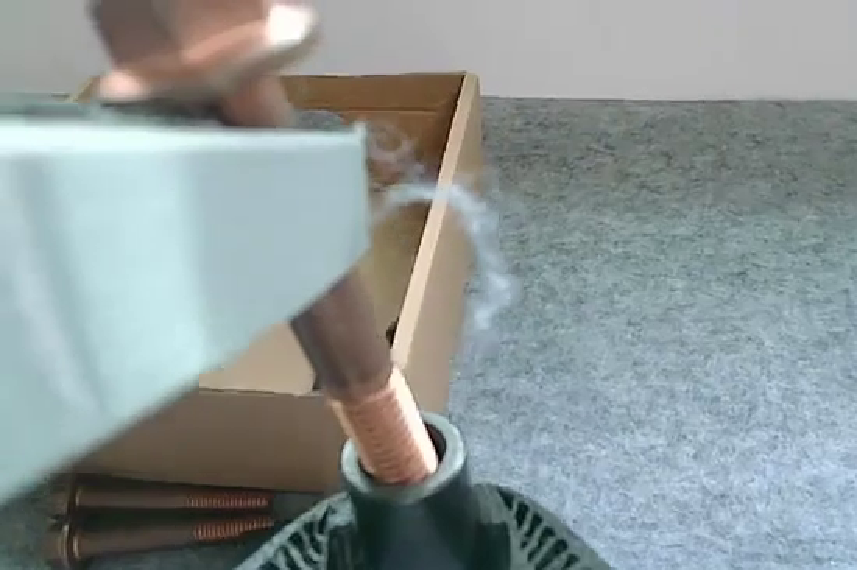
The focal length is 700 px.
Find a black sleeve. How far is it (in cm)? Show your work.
Position in the image: (413, 538)
Endpoints: (361, 550), (478, 504)
Apparent size = sqrt((478 - 361)^2 + (550 - 504)^2) = 126 px
Real size: about 2.0 cm
Distance = focal length * real size / apparent size = 700 * 2.0 / 126 = 11.1 cm
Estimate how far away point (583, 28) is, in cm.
40.0
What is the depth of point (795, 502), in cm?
25.0
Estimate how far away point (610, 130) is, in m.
0.41
